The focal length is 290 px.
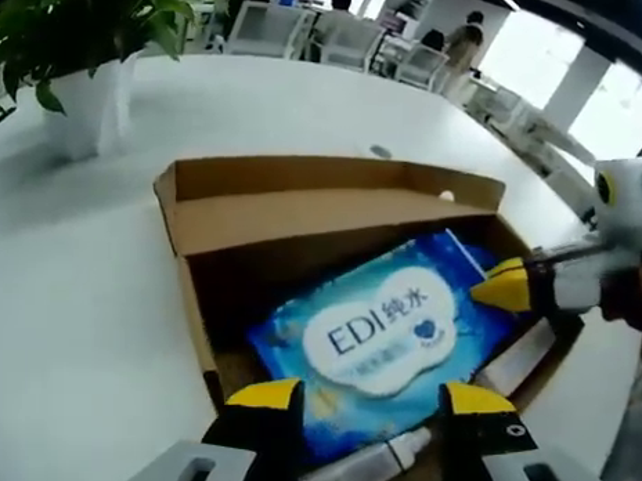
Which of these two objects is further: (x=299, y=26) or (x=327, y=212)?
(x=299, y=26)

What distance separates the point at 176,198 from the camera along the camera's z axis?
263 mm

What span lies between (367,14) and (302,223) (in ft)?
19.754

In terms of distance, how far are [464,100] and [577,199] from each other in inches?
122.50

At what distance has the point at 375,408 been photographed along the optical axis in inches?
6.08

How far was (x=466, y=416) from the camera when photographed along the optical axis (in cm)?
6.9

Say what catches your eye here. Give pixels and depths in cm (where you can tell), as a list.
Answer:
- blue wipes pack (378, 349): 17.2 cm
- potted plant (80, 10)
- shoe box (329, 210)
- small white tube (357, 473): 13.1 cm
- desk (39, 300)

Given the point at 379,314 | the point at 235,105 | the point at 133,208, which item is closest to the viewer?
the point at 379,314

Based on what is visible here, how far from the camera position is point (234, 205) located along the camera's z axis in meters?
0.251

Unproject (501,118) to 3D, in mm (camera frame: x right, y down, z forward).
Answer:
(2720, -1965, 3633)

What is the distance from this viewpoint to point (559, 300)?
14.0 cm

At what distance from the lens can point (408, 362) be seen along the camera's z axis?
0.167 meters

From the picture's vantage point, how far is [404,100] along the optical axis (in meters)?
0.811

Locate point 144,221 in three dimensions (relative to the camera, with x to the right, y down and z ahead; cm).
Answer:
(-18.1, -2.0, 25.9)

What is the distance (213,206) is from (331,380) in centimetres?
17.2

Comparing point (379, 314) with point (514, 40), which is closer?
point (379, 314)

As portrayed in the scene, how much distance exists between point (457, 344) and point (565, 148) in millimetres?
4873

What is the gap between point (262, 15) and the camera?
1452mm
